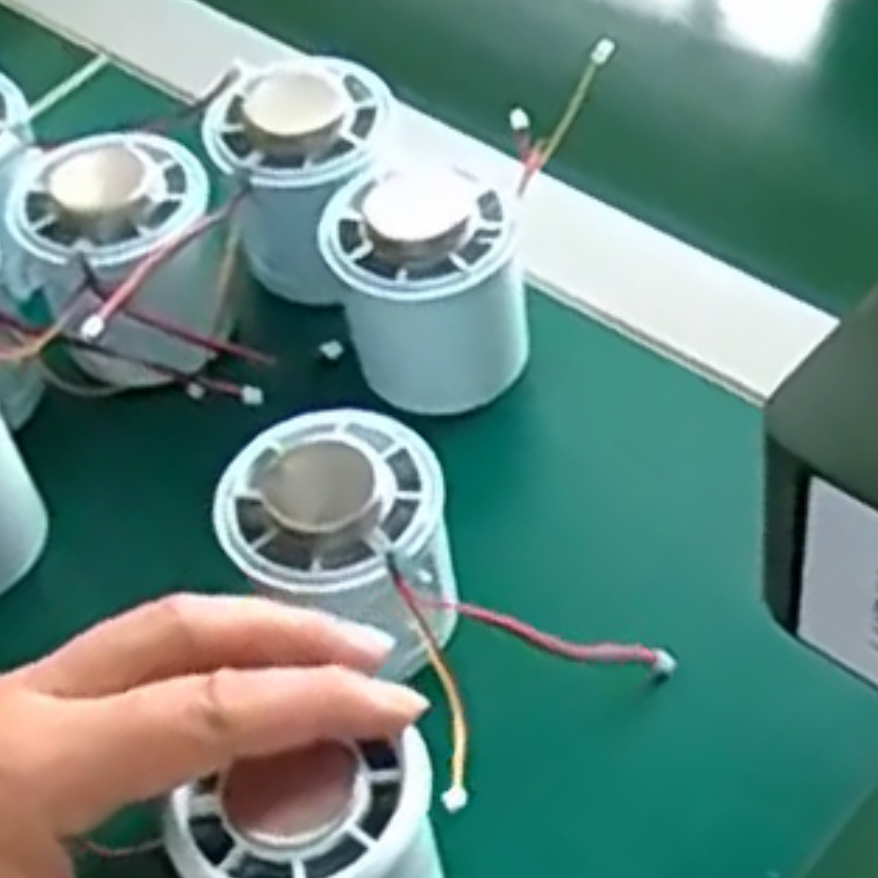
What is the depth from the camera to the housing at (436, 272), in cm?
46.8
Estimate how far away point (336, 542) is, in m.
0.390
